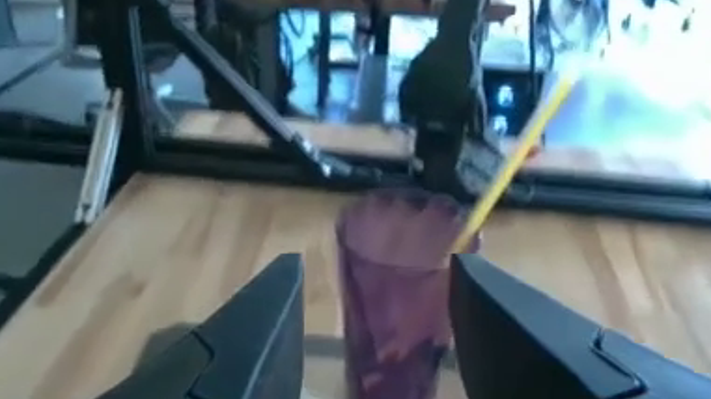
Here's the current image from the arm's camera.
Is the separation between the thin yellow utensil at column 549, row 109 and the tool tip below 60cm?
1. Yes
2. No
1. Yes
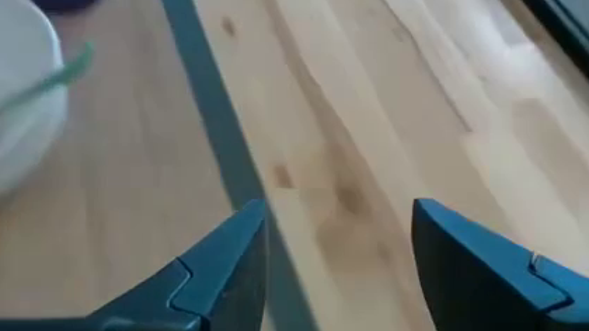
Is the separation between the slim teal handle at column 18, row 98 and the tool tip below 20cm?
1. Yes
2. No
2. No
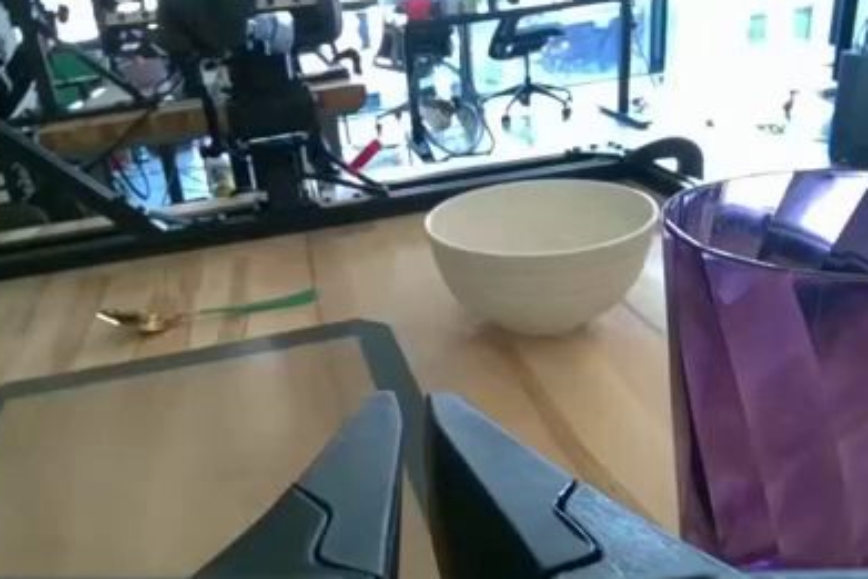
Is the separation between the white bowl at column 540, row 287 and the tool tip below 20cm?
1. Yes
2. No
2. No
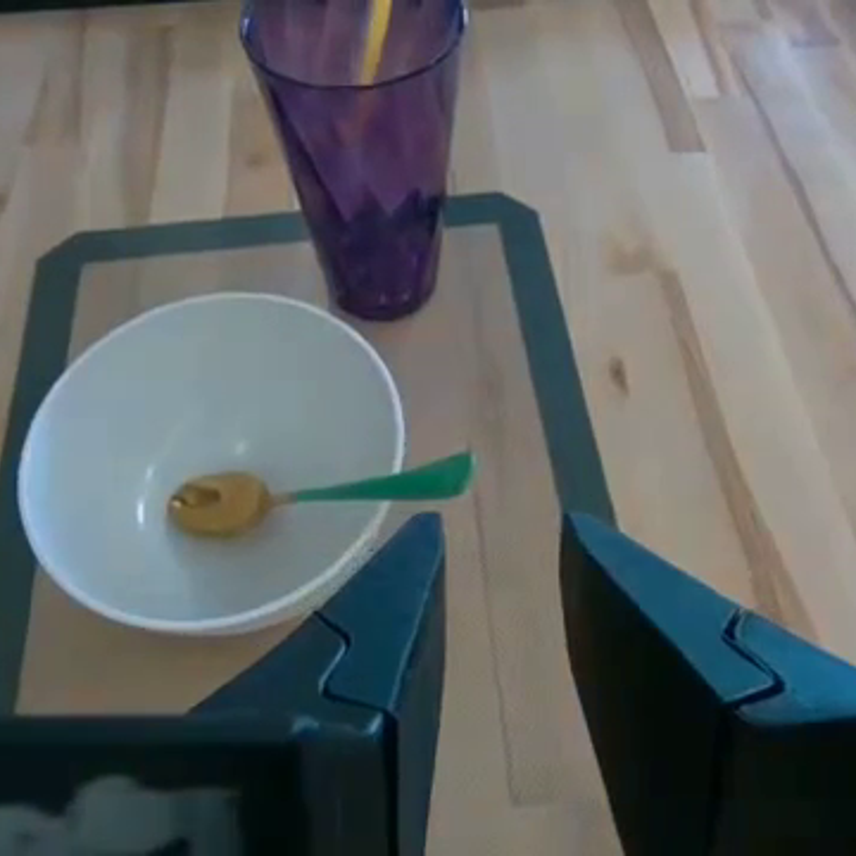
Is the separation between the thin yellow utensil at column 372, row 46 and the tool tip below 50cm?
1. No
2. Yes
2. Yes
